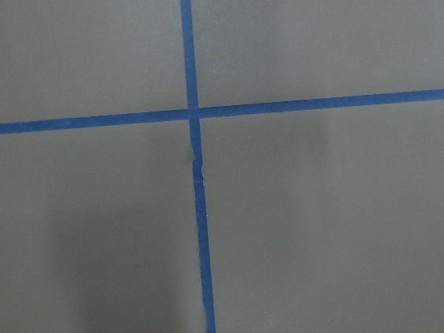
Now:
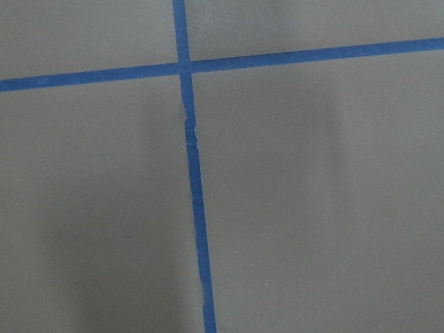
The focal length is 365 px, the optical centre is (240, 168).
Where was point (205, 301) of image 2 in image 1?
[207, 328]
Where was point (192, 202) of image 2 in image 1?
[197, 235]
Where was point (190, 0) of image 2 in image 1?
[199, 54]
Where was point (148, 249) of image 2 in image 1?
[155, 278]
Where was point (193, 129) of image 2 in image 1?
[200, 168]
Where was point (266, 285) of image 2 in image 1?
[264, 313]
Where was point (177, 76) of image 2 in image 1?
[187, 121]
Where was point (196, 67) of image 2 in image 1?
[203, 113]
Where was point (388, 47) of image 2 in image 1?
[374, 98]
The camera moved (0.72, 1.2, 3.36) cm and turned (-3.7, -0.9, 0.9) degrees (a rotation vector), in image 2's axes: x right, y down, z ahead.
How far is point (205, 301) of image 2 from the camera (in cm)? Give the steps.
In image 1: (207, 328)
Lens distortion: small
Without the rotation = (207, 328) rotated by (3.7, 0.9, -0.9) degrees = (216, 301)
Disparity in x = 216 - 205 = 11 px
Pixels from centre = 216 - 240 = -24 px
Depth = (focal length * move right - pixels from centre * move ahead) / disparity = (365 * 0.72 - (-24) * 3.36) / 11 = (262.8 - (-80.64)) / 11 = 343.44 / 11 = 31.2 cm
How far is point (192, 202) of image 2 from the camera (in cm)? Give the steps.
In image 1: (197, 235)
Lens distortion: small
Without the rotation = (197, 235) rotated by (3.7, 0.9, -0.9) degrees = (204, 211)
Disparity in x = 204 - 192 = 12 px
Pixels from centre = 204 - 240 = -36 px
Depth = (focal length * move right - pixels from centre * move ahead) / disparity = (365 * 0.72 - (-36) * 3.36) / 12 = (262.8 - (-120.96)) / 12 = 383.76 / 12 = 32.0 cm
